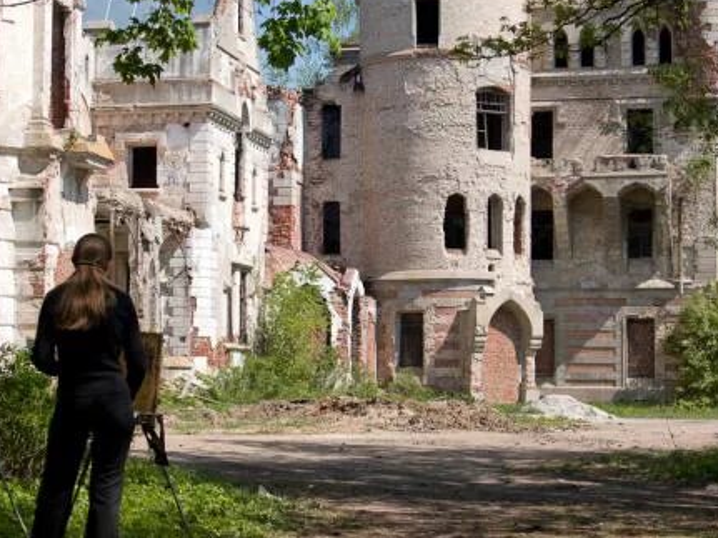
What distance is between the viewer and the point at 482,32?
146 feet

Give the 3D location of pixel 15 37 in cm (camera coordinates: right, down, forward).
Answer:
(-634, -428, 2782)

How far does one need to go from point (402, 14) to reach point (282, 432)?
19.2 meters

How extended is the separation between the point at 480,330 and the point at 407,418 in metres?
11.6

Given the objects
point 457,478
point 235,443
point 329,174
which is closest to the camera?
point 457,478

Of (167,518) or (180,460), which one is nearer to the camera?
(167,518)

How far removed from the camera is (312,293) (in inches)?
1636

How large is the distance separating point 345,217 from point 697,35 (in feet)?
45.3

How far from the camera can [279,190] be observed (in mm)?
46373

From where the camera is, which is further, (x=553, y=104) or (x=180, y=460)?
(x=553, y=104)

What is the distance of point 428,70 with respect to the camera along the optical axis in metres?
44.5

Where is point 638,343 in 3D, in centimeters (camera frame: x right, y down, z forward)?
(931, 250, 5003)

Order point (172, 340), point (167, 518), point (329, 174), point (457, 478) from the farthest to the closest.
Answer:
point (329, 174)
point (172, 340)
point (457, 478)
point (167, 518)

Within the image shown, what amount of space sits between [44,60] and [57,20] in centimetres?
115

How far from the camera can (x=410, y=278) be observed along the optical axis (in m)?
45.0

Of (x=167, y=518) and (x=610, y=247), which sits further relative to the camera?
(x=610, y=247)

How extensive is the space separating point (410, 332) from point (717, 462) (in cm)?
2562

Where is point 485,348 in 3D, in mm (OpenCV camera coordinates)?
(3755, 2373, 44577)

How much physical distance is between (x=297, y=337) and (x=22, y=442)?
2597 centimetres

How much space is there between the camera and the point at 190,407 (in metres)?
32.4

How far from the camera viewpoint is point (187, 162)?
36683mm

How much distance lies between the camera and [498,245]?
1791 inches

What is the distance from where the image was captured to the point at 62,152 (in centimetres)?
2809
